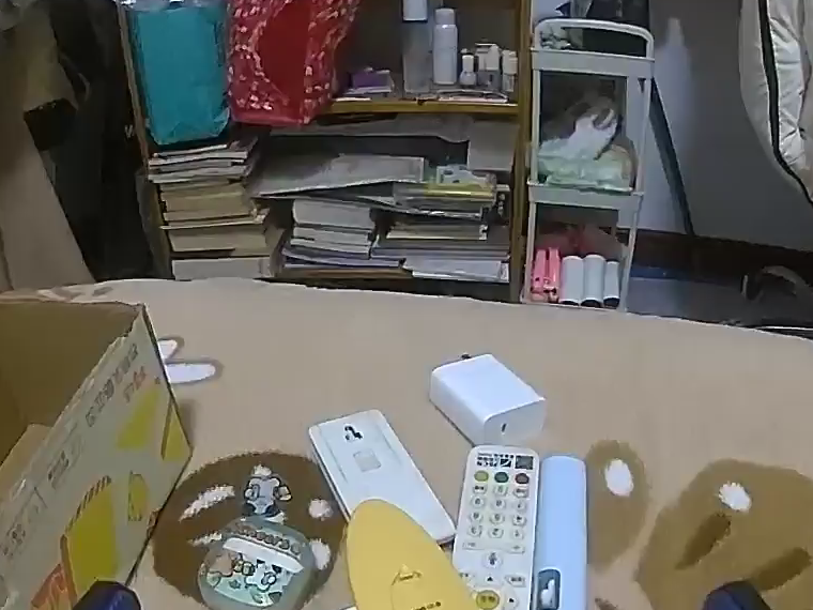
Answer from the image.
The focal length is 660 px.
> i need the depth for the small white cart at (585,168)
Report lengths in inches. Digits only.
40.1
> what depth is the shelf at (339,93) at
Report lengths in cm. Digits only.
100.5
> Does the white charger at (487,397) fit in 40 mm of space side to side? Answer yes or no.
no
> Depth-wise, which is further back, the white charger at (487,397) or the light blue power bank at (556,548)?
white charger
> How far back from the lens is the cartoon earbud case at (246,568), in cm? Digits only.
31.0
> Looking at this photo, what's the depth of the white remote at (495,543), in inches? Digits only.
13.0
